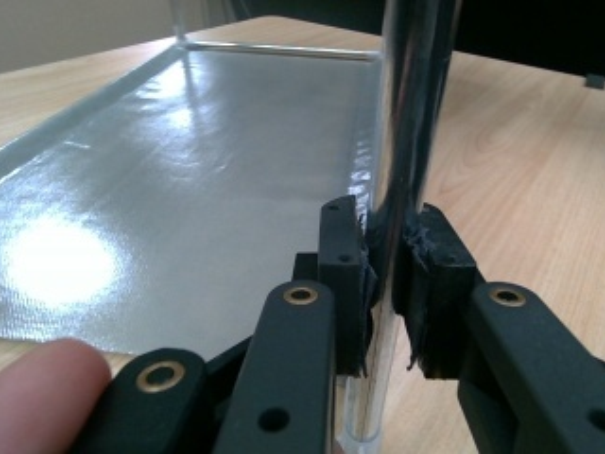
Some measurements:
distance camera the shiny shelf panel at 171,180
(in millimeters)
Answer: 287 mm
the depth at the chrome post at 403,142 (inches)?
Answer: 3 in
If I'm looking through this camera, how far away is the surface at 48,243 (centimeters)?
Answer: 24 cm
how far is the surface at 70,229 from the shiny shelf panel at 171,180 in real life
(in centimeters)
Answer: 7 cm
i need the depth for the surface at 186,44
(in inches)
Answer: 21 in
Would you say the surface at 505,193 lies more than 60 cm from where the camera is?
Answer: no
